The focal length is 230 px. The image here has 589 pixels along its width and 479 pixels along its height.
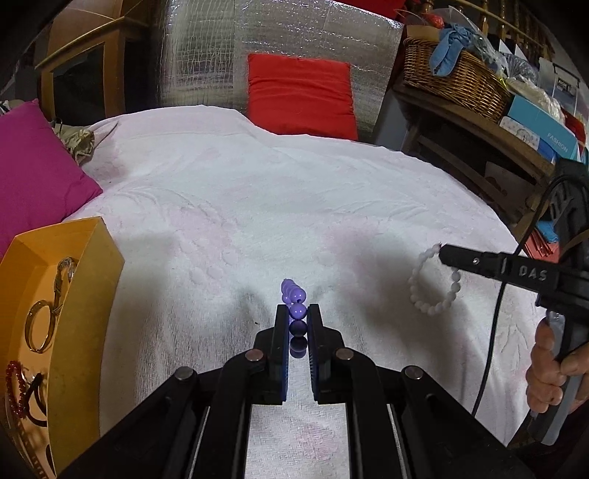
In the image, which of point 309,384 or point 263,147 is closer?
point 309,384

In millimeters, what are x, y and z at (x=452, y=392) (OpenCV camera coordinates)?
(152, 134, 144)

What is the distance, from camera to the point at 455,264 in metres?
0.16

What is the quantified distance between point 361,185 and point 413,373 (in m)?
0.36

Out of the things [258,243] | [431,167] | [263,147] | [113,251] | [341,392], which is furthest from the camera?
[431,167]

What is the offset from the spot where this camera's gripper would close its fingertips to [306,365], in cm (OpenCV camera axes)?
(1.0, 5.4, 3.2)

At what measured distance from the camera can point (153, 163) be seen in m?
0.39

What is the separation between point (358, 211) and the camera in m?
0.31

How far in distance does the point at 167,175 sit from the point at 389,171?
472mm

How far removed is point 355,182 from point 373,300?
24.5 centimetres

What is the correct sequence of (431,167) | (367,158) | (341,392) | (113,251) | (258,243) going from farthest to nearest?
(431,167)
(367,158)
(258,243)
(113,251)
(341,392)

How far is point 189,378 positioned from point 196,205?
10.08 inches

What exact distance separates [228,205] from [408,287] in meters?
0.25

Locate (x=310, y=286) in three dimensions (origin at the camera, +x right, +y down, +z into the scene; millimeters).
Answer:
(16, 33, 219)

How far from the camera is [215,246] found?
0.23 m

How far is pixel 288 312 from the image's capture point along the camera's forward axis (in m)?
0.12

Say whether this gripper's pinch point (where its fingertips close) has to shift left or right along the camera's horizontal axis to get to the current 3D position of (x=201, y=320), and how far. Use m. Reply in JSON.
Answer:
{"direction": "left", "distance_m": 0.079}

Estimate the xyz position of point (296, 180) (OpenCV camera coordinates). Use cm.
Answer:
(0.5, -11.9, 35.8)

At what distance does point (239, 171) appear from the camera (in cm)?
36.5

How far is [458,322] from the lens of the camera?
201 millimetres

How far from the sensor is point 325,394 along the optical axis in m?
0.07

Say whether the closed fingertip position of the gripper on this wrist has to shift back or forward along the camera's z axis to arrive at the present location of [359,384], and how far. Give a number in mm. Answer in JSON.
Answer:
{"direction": "back", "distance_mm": 67}

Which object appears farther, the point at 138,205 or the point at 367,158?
the point at 367,158

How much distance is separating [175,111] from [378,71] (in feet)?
2.81

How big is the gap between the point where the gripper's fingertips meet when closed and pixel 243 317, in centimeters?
7.4

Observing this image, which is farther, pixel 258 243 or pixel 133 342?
pixel 258 243

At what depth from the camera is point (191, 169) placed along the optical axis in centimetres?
37.2
